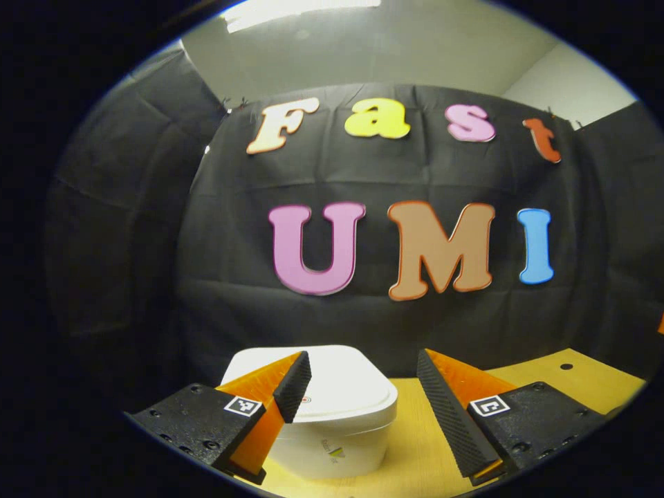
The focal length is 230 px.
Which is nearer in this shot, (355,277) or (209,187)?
(355,277)

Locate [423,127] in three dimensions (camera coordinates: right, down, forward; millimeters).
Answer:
(286, -467, 579)

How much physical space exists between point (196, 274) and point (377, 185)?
72.6 cm

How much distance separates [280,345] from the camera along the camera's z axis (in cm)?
63.7

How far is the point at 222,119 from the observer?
2.747 feet

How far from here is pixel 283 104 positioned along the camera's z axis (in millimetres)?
751

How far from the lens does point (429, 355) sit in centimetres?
11.9

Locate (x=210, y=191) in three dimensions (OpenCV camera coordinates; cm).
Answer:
(-49.0, -25.1, 74.5)

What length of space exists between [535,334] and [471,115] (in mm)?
919

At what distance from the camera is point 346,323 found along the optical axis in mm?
590

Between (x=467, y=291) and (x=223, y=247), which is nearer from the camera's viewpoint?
(x=467, y=291)

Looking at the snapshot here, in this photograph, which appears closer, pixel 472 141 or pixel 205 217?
pixel 472 141

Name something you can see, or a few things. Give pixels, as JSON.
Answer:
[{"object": "wooden desktop", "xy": [547, 380]}, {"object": "lidded bin", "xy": [347, 416]}]

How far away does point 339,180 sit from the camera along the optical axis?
61.6cm

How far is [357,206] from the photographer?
1.921ft

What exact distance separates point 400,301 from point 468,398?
1.686 feet

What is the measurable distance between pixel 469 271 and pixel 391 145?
1.619 feet

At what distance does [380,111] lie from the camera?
2.052 ft
